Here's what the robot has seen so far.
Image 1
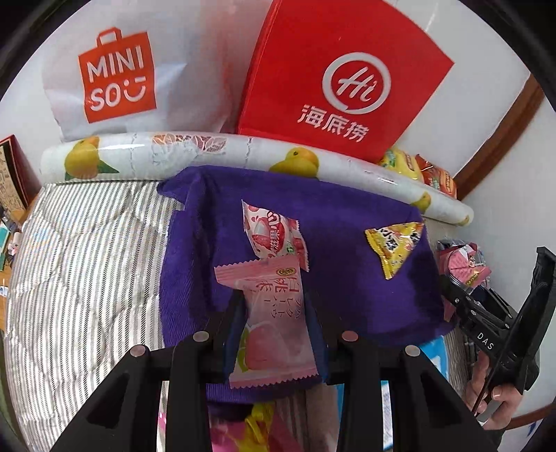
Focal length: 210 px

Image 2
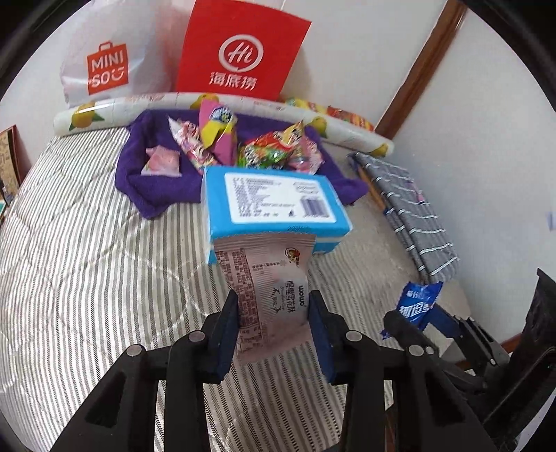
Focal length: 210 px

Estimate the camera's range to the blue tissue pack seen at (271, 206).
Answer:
20.3 cm
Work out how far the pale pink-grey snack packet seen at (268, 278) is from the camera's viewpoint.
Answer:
10.2 cm
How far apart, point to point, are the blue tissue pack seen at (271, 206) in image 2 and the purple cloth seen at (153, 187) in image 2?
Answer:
13.2 cm
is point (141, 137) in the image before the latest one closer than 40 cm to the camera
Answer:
Yes
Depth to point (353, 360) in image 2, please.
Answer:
6.5 cm
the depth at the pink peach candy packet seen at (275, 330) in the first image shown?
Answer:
10.5 cm
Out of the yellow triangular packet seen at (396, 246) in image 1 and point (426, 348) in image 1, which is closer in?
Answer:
Point (426, 348) in image 1
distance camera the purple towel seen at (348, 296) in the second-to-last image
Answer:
21.9 cm
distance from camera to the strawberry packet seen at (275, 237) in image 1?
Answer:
20.2 cm
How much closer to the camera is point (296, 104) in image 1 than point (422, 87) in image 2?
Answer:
25.0 cm
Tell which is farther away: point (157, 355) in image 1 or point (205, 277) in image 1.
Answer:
Point (205, 277) in image 1
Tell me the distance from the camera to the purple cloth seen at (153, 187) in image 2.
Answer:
20.2 cm
